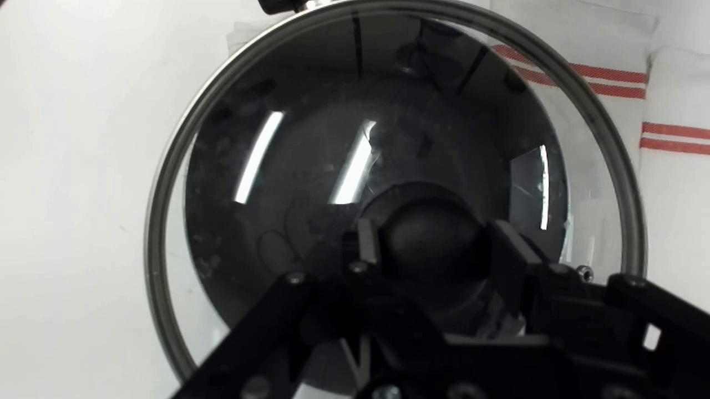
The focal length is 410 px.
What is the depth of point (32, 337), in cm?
35.1
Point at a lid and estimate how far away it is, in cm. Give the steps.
Location: (368, 117)
Edges: (150, 205), (620, 140)
Size in the image = √((620 − 150)² + (205 − 140)²) = 474 px
Actual size ≈ 23.4 cm
Distance from the camera = focal length × actual size ÷ size in the image = 410 × 23.4 ÷ 474 = 20.2 cm
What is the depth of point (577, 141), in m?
0.338
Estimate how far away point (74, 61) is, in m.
0.359
